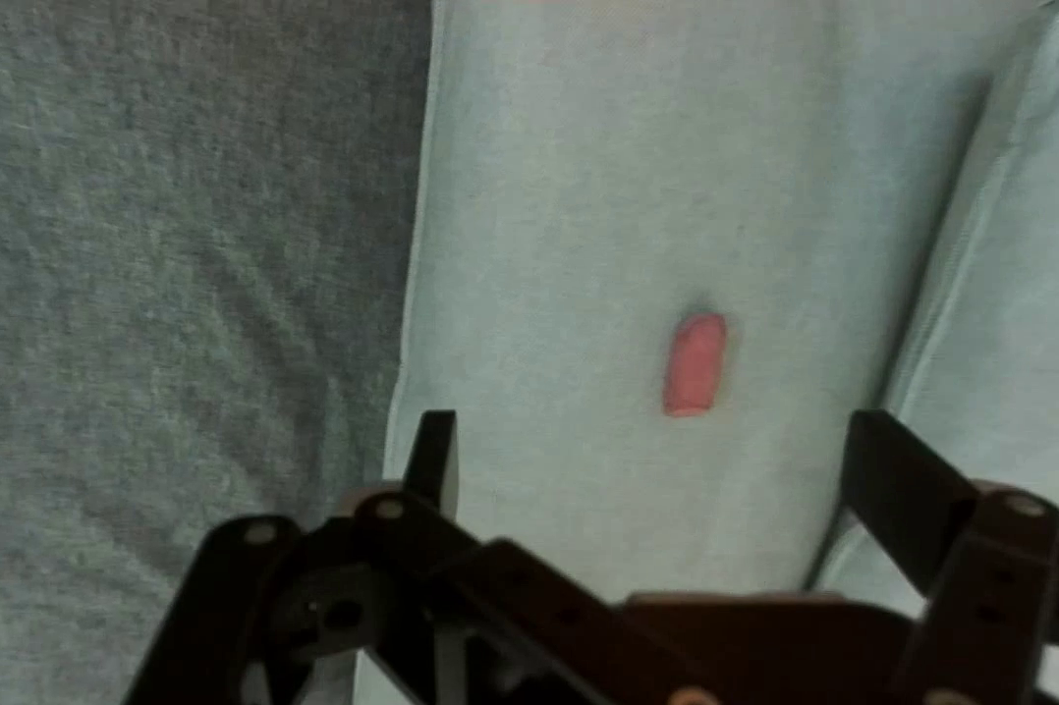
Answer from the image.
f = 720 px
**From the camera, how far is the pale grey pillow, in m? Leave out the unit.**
0.332

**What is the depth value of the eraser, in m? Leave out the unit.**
0.358

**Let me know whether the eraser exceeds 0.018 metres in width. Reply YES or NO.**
YES

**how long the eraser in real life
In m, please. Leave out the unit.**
0.057

